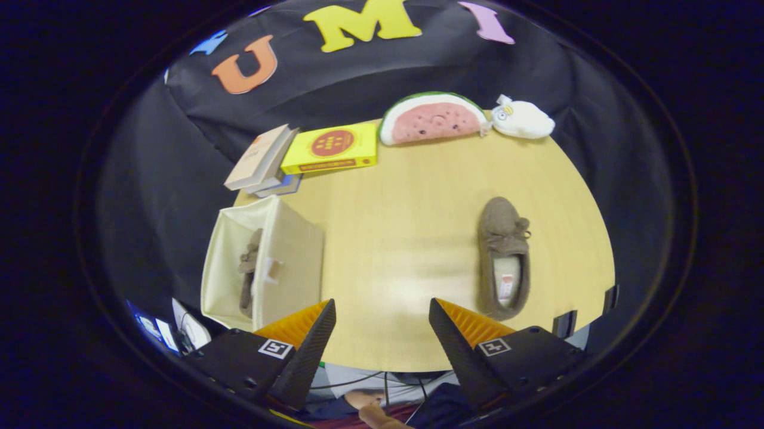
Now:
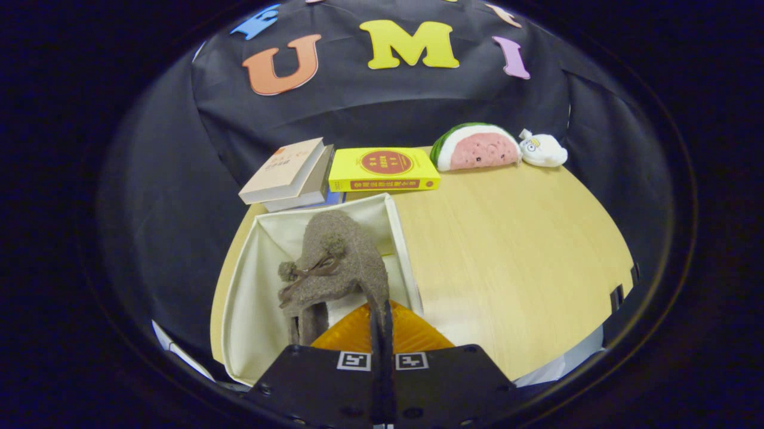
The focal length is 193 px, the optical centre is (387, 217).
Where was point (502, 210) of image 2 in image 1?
[435, 188]
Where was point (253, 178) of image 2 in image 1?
[234, 169]
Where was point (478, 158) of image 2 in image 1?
[422, 131]
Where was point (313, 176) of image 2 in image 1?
[274, 162]
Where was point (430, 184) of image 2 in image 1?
[367, 161]
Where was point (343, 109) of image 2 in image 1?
[309, 92]
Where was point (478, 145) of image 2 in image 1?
[420, 118]
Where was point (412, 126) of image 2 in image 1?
[378, 98]
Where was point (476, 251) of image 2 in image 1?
[384, 231]
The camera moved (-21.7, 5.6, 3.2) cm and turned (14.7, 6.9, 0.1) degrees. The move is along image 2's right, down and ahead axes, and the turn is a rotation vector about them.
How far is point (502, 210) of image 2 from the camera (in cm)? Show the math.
In image 1: (435, 188)
Lens distortion: too large to triangulate
Estimated depth ≈ 39.7 cm
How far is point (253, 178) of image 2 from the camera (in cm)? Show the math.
In image 1: (234, 169)
Lens distortion: too large to triangulate
Estimated depth ≈ 41.7 cm
